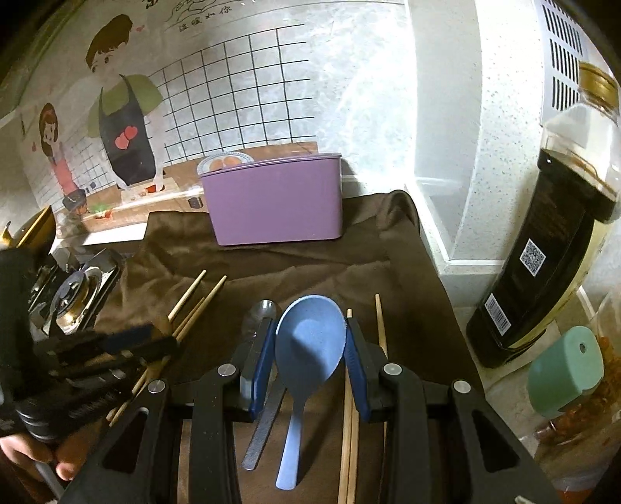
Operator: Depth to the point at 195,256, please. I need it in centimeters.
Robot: ~32.9 centimeters
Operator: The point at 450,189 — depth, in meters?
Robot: ~0.199 meters
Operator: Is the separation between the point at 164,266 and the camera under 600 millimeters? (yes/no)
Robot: Yes
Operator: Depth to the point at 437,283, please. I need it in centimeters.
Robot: ~19.1 centimeters
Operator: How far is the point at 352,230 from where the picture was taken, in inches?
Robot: ~12.6 inches
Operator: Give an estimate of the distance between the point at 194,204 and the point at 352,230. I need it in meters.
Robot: ~0.310 meters
